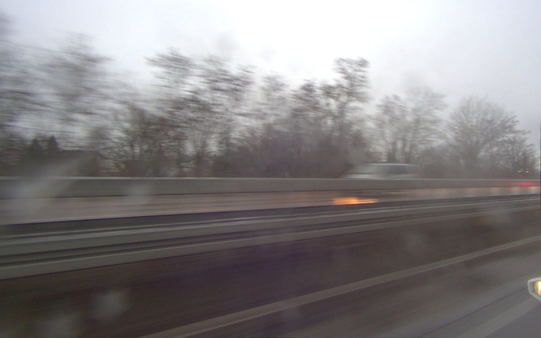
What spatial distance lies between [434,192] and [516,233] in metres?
2.03

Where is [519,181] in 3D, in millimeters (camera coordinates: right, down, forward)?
(7165, 291, 8055)

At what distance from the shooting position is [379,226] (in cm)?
467

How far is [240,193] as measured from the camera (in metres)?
3.68

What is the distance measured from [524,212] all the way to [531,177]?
5.95ft

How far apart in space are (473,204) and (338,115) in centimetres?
2376

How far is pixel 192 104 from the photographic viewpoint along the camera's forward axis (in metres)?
18.6

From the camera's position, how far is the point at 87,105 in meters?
15.7

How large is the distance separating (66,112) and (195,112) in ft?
29.0

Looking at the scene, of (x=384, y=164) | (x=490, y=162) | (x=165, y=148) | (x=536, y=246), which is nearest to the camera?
(x=536, y=246)

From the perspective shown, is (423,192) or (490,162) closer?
(423,192)

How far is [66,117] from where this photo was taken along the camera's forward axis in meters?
15.6

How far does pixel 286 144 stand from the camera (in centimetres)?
2340

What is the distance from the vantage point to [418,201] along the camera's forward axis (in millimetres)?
5997

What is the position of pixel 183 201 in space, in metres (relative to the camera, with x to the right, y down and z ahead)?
(-1.05, 0.34, 3.26)

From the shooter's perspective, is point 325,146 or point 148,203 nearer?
point 148,203

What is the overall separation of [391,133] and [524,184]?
2272 cm

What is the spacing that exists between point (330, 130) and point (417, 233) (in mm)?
22920

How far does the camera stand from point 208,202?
141 inches

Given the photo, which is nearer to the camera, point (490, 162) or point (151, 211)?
point (151, 211)

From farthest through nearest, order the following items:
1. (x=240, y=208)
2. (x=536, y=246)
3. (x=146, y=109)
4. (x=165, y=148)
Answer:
(x=165, y=148), (x=146, y=109), (x=536, y=246), (x=240, y=208)

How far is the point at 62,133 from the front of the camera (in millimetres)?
18521

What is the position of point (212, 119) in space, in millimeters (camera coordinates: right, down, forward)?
(-5189, -4270, 23721)
